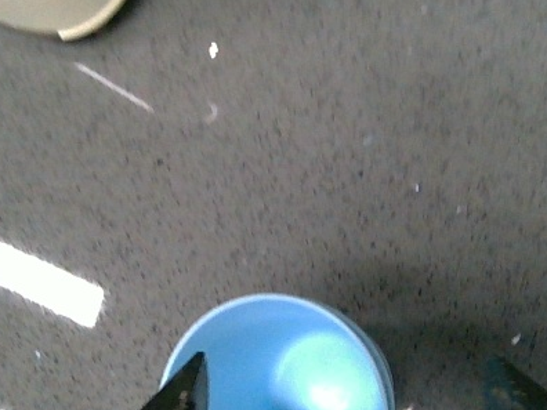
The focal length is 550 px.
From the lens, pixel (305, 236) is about 281 millimeters away.
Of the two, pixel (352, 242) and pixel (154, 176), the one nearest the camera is pixel (352, 242).
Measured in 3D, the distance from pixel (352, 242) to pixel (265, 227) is 47 millimeters.
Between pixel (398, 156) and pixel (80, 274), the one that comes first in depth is pixel (398, 156).
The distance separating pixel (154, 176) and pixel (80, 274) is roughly 71 millimeters.
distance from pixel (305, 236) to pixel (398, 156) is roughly 61 millimeters
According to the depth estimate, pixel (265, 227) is 289 millimeters from the camera.
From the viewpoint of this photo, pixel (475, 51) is 275 millimeters away.
